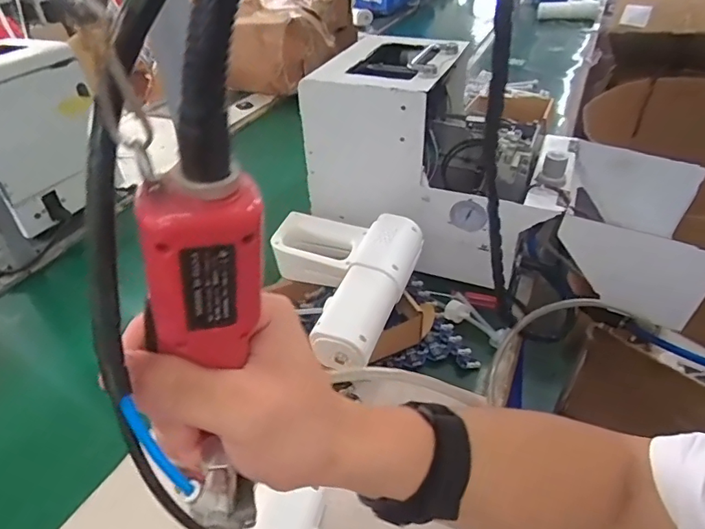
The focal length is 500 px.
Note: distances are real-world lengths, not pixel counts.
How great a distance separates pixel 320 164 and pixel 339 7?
3.250 ft

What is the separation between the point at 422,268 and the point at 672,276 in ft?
1.024

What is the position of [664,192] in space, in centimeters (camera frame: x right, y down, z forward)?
(47.9, -11.0, 76.4)

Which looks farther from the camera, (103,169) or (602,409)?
(602,409)

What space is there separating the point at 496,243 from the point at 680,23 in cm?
195.8

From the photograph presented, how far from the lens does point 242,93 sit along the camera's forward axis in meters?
1.391

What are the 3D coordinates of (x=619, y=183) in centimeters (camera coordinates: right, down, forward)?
(41.6, -12.6, 77.4)

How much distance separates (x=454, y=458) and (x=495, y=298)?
0.443 metres

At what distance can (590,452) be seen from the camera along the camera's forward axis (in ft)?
1.042

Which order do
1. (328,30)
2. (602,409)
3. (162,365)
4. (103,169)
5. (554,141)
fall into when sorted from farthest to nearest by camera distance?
(328,30) > (602,409) > (554,141) > (162,365) > (103,169)

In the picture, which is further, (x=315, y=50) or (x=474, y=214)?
(x=315, y=50)

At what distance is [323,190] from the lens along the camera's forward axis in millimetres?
716

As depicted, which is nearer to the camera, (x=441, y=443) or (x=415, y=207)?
(x=441, y=443)

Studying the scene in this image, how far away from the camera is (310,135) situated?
2.192 feet

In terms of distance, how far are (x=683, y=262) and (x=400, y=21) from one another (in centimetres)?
201.3

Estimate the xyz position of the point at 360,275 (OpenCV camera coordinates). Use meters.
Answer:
(0.009, 0.012, 0.563)

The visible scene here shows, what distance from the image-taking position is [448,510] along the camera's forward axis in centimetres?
26.7

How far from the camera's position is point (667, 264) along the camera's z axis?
0.578 m

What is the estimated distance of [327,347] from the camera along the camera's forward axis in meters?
0.502

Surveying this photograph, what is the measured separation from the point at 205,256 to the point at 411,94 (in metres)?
0.481

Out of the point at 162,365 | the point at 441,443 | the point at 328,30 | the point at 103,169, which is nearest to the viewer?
the point at 103,169

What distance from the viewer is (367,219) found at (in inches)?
28.61

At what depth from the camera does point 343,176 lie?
690 millimetres
